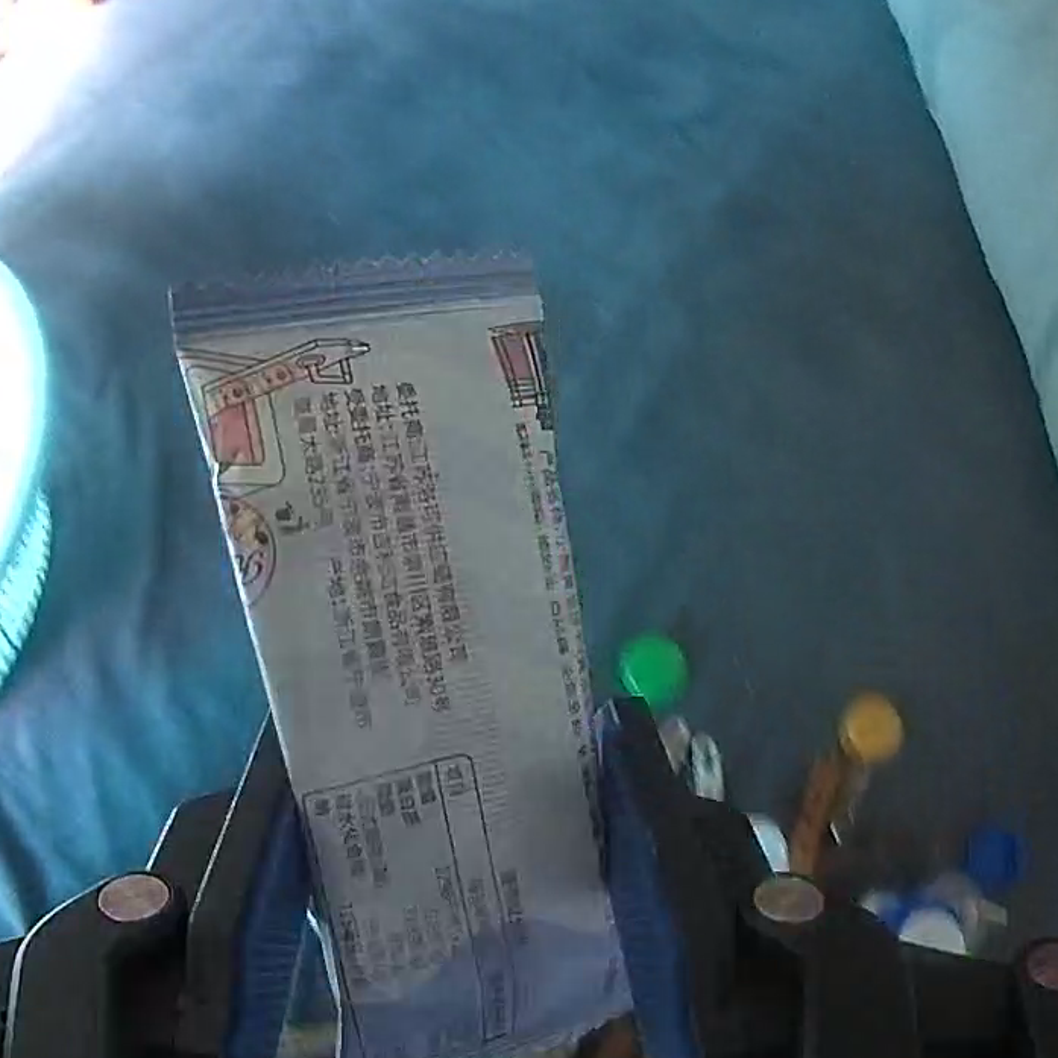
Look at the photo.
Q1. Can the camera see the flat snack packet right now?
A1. yes

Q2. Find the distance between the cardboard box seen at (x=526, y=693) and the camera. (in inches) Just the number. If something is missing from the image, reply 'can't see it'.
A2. can't see it

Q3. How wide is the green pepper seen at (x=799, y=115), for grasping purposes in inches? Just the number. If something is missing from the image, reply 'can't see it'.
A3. can't see it

